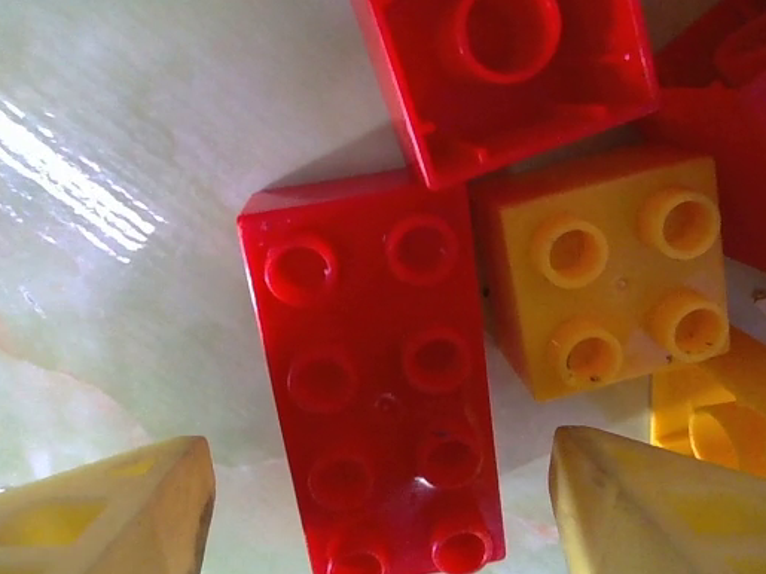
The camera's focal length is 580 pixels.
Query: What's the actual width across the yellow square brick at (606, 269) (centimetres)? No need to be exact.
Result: about 3 cm
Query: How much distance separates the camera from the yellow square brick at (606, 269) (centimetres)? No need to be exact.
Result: about 8 cm
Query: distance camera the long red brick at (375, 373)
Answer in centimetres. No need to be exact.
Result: about 9 cm
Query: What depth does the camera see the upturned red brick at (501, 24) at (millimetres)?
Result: about 75 mm
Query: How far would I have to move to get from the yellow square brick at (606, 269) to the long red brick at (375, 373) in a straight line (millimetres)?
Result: about 36 mm
